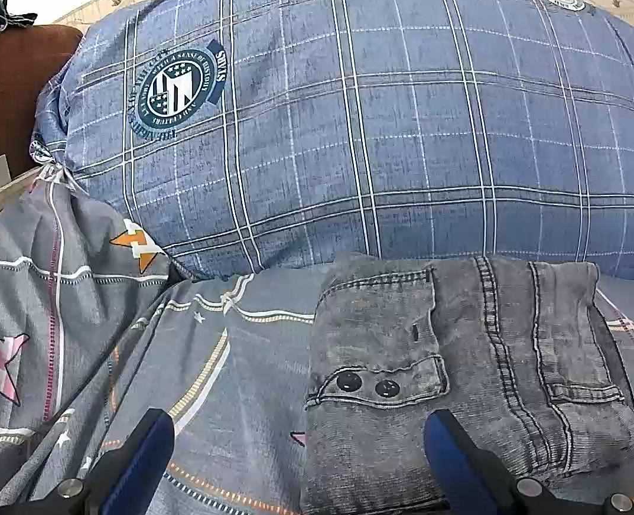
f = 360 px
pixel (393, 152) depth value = 16.5 in
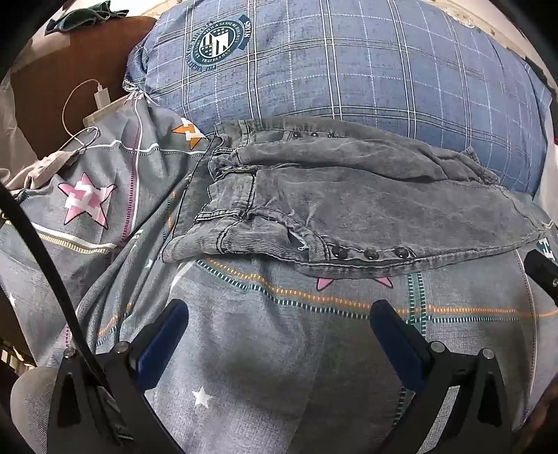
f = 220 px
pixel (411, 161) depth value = 8.6 in
